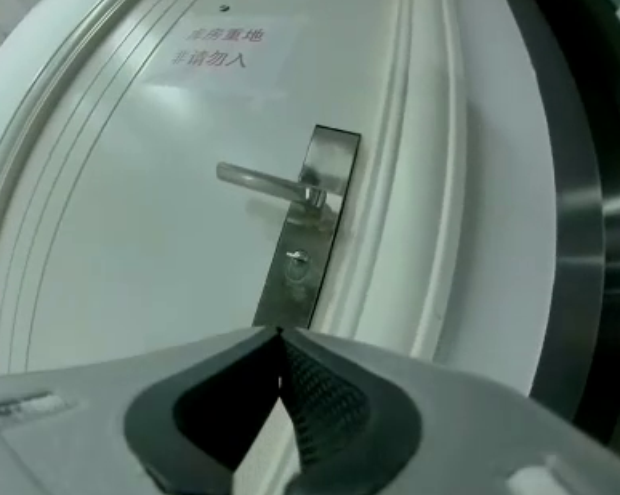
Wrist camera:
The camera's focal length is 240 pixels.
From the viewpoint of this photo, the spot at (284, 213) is 0.314 m away.
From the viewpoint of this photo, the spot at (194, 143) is 0.333 m away.
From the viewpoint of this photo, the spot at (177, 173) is 0.328 m away.
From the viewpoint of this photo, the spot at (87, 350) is 0.300 m away.
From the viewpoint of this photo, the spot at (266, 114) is 0.334 m away.
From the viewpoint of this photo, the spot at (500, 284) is 0.265 m away.
